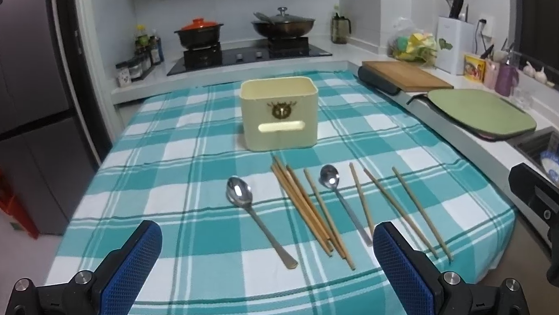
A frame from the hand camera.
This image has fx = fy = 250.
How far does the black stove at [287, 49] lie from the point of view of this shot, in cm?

117.8 centimetres.

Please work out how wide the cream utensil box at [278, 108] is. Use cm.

15.4 centimetres.

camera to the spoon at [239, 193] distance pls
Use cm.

41.7 centimetres.

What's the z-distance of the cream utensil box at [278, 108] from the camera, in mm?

496 millimetres.

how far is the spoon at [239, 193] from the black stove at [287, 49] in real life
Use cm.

96.5 centimetres.

